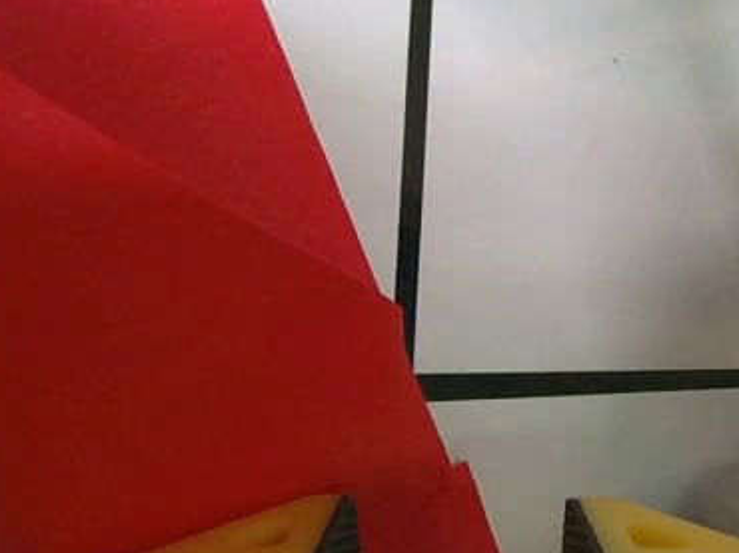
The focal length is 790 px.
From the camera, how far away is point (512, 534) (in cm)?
12.1

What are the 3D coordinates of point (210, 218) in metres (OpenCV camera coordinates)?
(-0.017, -0.006, 0.085)

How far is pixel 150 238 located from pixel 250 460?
2.6 cm

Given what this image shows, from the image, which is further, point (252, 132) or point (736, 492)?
point (736, 492)

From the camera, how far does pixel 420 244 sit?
11.2 centimetres

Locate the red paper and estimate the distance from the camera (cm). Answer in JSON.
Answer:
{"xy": [74, 260], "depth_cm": 7.8}

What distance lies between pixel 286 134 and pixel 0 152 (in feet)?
0.10

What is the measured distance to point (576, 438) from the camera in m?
0.13

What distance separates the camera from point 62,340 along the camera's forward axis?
3.07 inches

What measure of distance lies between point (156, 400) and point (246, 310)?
1.3cm

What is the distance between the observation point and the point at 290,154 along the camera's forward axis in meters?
0.09

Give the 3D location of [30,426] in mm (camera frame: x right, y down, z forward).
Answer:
(-31, 14, 77)

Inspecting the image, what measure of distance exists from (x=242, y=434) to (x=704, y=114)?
11.6cm

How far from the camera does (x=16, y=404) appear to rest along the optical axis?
0.250 feet

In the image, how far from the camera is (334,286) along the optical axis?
95 millimetres

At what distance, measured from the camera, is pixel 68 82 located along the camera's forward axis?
0.08 meters

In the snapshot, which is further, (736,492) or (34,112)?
(736,492)

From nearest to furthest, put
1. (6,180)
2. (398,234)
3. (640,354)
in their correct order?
1. (6,180)
2. (398,234)
3. (640,354)
